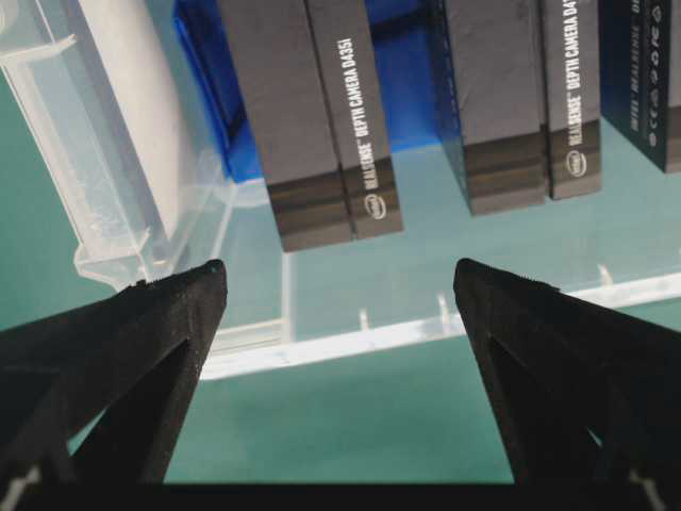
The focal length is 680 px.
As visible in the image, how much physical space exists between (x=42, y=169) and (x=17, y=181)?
0.055ft

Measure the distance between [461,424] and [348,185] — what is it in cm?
27.9

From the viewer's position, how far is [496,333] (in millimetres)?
136

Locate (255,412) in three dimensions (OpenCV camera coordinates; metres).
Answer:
(-0.052, 0.114, 0.478)

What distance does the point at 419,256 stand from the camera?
11.03 inches

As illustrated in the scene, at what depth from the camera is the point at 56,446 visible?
90 millimetres

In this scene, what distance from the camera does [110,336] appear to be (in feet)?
0.352

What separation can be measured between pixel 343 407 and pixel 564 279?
25.6 centimetres

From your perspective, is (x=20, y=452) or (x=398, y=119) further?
(x=398, y=119)

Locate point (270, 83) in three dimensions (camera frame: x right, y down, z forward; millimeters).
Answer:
(-22, -61, 250)

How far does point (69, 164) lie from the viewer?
0.216 metres

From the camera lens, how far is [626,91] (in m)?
0.285

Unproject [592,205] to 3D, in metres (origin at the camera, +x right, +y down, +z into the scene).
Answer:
(0.112, -0.019, 0.290)

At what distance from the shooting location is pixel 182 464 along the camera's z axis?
1.641 feet

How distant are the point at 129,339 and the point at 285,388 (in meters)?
0.367

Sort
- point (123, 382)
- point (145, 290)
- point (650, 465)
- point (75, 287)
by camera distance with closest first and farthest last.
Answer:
point (650, 465) < point (123, 382) < point (145, 290) < point (75, 287)

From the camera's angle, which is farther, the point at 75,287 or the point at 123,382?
the point at 75,287

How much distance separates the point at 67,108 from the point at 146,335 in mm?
116

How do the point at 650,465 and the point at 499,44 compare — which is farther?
the point at 499,44

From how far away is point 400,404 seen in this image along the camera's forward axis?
47.8 cm

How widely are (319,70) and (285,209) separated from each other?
0.057 m

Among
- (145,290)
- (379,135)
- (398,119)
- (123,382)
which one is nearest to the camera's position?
(123,382)

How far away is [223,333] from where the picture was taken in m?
0.262
